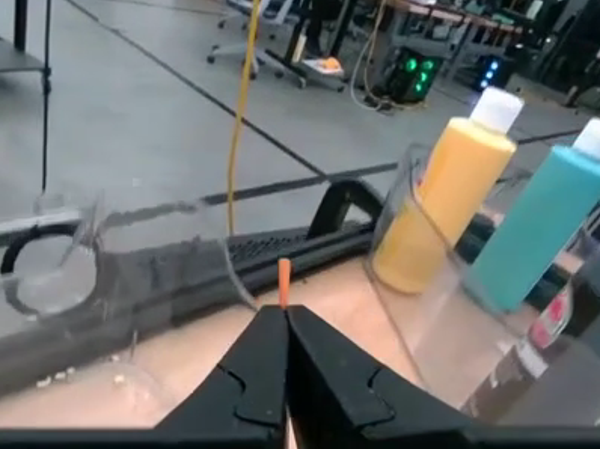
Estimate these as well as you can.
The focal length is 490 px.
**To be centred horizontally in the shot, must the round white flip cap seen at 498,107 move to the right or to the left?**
left

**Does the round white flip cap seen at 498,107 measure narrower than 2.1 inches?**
yes

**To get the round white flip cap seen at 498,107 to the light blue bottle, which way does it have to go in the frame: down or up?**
down

